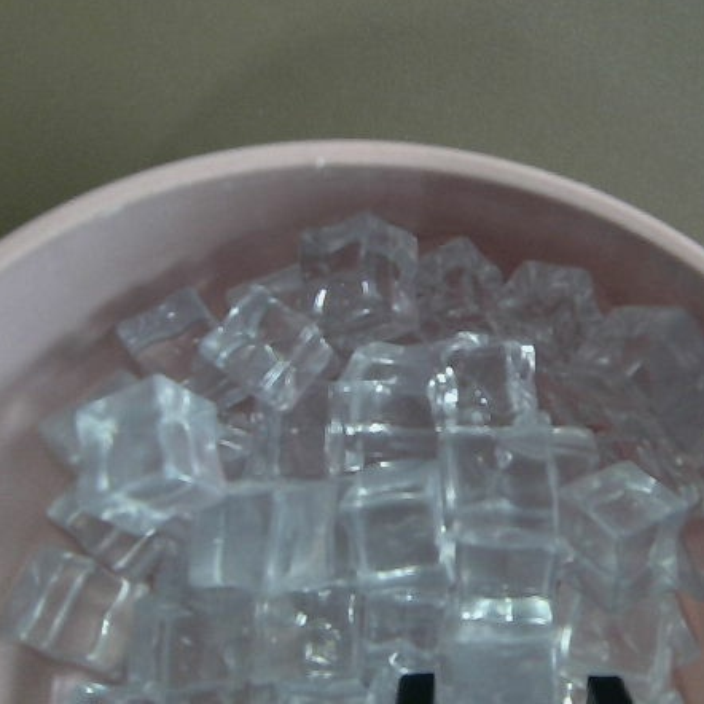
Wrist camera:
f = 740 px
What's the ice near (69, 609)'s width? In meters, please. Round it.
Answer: 0.03 meters
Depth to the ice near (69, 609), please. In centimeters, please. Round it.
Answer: 18 centimeters
